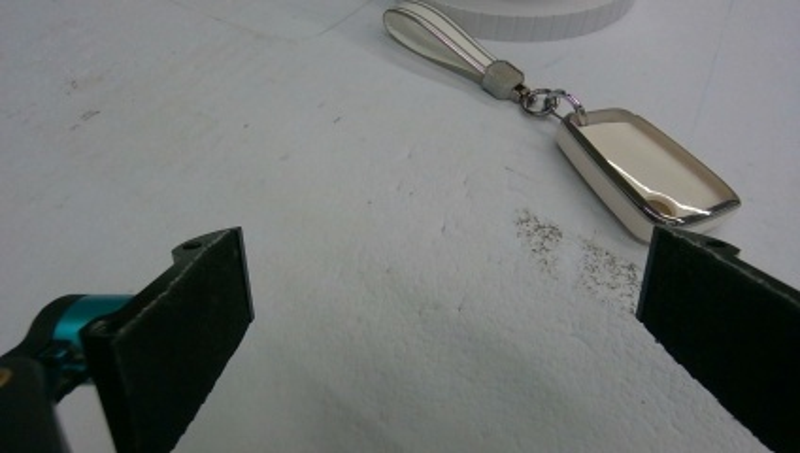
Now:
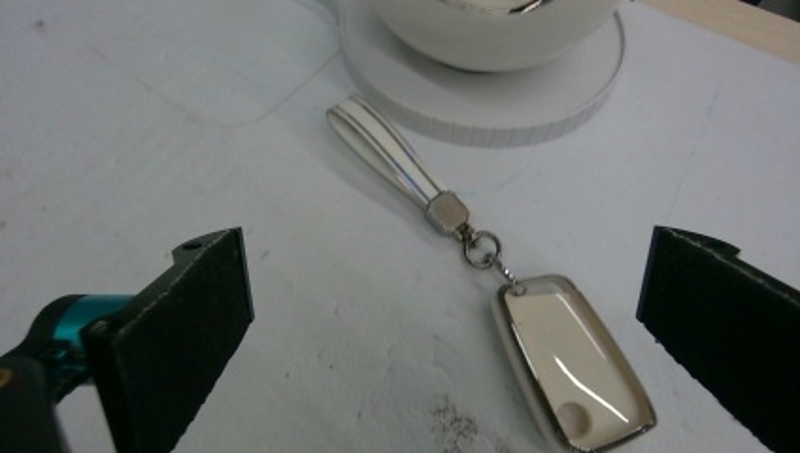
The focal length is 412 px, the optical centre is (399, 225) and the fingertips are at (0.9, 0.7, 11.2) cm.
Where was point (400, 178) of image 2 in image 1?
[456, 51]
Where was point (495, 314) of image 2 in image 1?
[563, 143]
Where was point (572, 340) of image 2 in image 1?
[645, 152]
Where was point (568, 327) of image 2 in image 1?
[639, 143]
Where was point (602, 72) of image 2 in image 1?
out of view
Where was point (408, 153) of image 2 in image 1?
[460, 32]
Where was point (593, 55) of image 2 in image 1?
out of view
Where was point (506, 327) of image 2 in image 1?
[579, 144]
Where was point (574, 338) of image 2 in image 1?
[646, 151]
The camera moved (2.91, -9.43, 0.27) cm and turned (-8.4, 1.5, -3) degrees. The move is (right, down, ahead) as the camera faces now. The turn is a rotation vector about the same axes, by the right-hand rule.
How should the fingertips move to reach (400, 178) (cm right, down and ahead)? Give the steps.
Match in image 1: (456, 51)
Lens distortion: small
Without the rotation = (456, 51) rotated by (8.4, -1.5, 3) degrees = (460, -21)
Disparity in y = -21 - 178 = -199 px
Pixels from centre = -21 - 225 = -246 px
Depth = (focal length * move down - pixels from centre * move ahead) / disparity = (412 * (-9.43) - (-246) * 0.27) / (-199) = (-3885.16 - (-66.42)) / (-199) = -3818.74 / (-199) = 19.2 cm
Right of the camera = (x - centre x) * depth / focal length = (400 - 399) * 19.2 / 412 = 0.0 cm
Down from the camera = (y - centre y) * depth / focal length = (178 - 225) * 19.2 / 412 = -2.2 cm
Offset = (right, down, depth) - fingertips = (0.0, -2.2, 19.2) - (0.9, 0.7, 11.2) = (-0.9, -2.9, 8.0) cm
Between the fingers? no
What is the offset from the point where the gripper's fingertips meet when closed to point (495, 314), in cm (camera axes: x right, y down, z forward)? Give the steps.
Match in image 1: (563, 143)
Lens distortion: small
Without the rotation = (563, 143) rotated by (8.4, -1.5, 3) degrees = (563, 88)
Disparity in y = 88 - 314 = -226 px
Pixels from centre = 88 - 225 = -137 px
Depth = (focal length * move down - pixels from centre * move ahead) / disparity = (412 * (-9.43) - (-137) * 0.27) / (-226) = (-3885.16 - (-36.99)) / (-226) = -3848.17 / (-226) = 17.0 cm
Right of the camera = (x - centre x) * depth / focal length = (495 - 399) * 17.0 / 412 = 4.0 cm
Down from the camera = (y - centre y) * depth / focal length = (314 - 225) * 17.0 / 412 = 3.7 cm
Offset = (right, down, depth) - fingertips = (4.0, 3.7, 17.0) - (0.9, 0.7, 11.2) = (3.1, 3.0, 5.8) cm
Between the fingers? no
